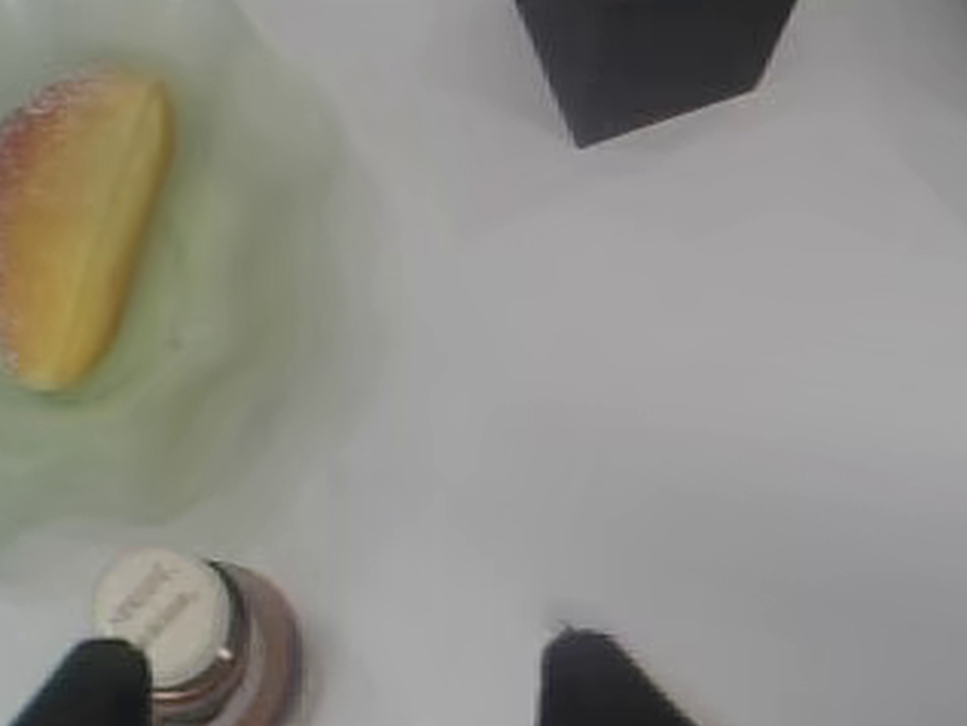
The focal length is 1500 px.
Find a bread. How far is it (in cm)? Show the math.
Position in the image: (71, 172)
Edges: (9, 371), (101, 71)
Apparent size = sqrt((101 - 9)^2 + (371 - 71)^2) = 314 px
Physical size ≈ 10.9 cm
Distance from the camera = focal length * physical size / apparent size = 1500 * 10.9 / 314 = 52.1 cm
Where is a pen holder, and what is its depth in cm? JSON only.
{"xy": [639, 50], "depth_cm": 49.7}
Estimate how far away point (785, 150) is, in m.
0.552
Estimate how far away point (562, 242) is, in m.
0.547
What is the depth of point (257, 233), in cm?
53.6
